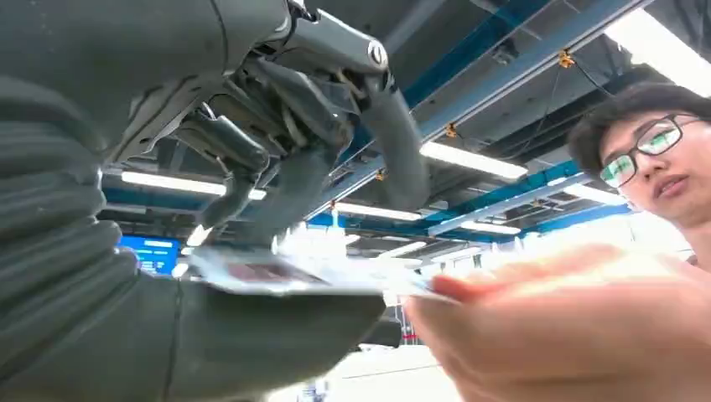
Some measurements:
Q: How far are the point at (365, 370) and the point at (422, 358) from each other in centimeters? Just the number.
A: 7.2
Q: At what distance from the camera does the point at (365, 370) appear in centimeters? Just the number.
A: 36.1
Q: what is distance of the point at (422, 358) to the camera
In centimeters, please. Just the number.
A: 39.6
